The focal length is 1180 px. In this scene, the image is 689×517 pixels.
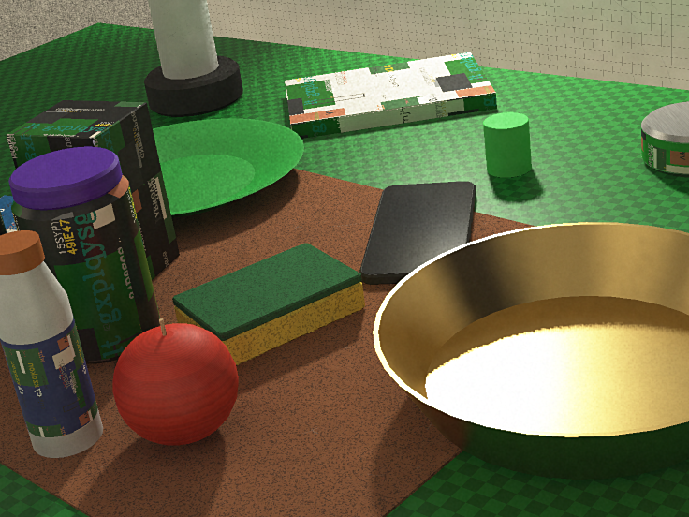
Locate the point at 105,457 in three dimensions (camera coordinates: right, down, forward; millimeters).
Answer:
(-141, 117, 697)

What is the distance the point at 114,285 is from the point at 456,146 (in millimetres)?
400

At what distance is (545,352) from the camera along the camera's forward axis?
729 millimetres

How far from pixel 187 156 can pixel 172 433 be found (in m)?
0.48

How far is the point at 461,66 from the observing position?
1206 millimetres

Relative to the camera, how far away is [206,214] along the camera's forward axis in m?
0.99

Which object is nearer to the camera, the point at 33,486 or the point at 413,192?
the point at 33,486

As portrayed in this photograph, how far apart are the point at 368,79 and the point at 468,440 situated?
0.64 meters

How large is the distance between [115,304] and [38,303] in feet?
0.38

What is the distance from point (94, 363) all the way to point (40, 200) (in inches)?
4.83

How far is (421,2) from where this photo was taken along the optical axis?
55.27 inches

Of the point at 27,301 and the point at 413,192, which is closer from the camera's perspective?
the point at 27,301

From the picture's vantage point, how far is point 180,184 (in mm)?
1049

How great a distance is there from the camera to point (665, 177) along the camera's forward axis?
946mm

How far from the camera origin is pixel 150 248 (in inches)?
35.05

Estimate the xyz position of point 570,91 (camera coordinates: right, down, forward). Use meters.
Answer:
(0.219, -0.162, 1.148)

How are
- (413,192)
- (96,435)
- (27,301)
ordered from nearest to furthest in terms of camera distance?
(27,301) → (96,435) → (413,192)

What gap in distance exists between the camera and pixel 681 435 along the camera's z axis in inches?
23.37

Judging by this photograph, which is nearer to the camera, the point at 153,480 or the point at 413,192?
the point at 153,480

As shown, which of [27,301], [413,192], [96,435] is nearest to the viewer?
[27,301]

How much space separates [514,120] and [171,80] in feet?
1.36

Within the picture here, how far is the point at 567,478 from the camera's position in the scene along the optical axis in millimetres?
624

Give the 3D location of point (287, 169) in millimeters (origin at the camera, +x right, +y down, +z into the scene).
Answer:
(-48, -75, 1000)
